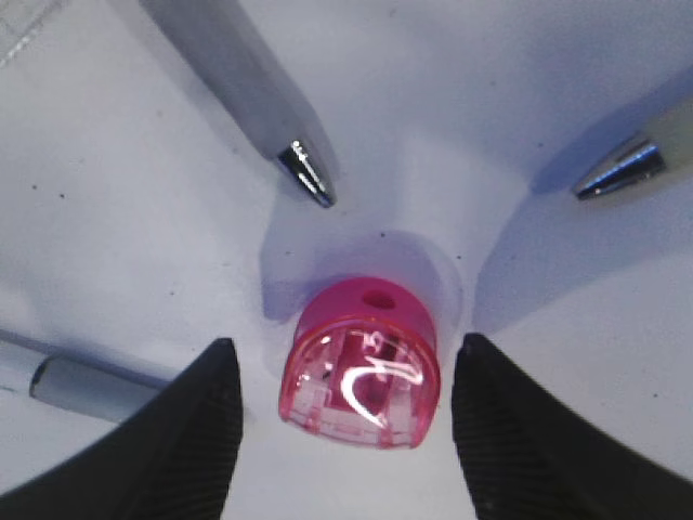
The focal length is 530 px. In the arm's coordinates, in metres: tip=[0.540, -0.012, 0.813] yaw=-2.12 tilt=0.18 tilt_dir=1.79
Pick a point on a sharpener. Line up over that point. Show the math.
Sharpener: pixel (363, 374)
Spot straight below the gripper: (343, 350)
Gap right in the image: about 0.005 m
Gap up in the image: about -0.004 m
Image right, in the arm's axes = (cos(yaw), sin(yaw)) = (cos(-2.12), sin(-2.12)) = (-0.522, -0.853)
Image up, in the arm's axes = (-sin(yaw), cos(yaw)) = (0.853, -0.522)
Move = gap right * image right + gap up * image up = 0.005 * (-0.522, -0.853) + (-0.004) * (0.853, -0.522) = (-0.006, -0.002) m
New position = tip + move = (0.540, -0.012) + (-0.006, -0.002) = (0.534, -0.014) m
Distance to move = sqrt((-0.006)^2 + (-0.002)^2) = 0.006 m
Lined up to begin with (within 0.02 m)? 0.006 < 0.02, so yes
